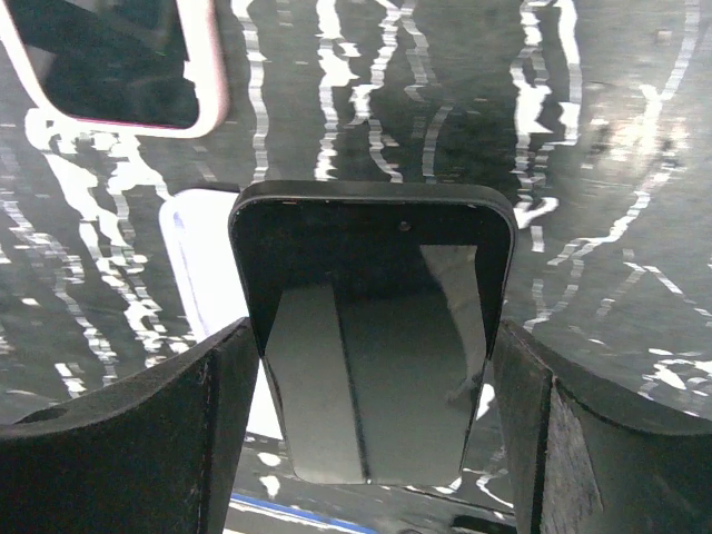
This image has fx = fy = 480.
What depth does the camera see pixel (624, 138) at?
14.7 cm

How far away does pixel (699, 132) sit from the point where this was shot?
13.9 cm

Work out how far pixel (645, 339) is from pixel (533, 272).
5.6 cm

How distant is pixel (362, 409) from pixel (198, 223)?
11.3 cm

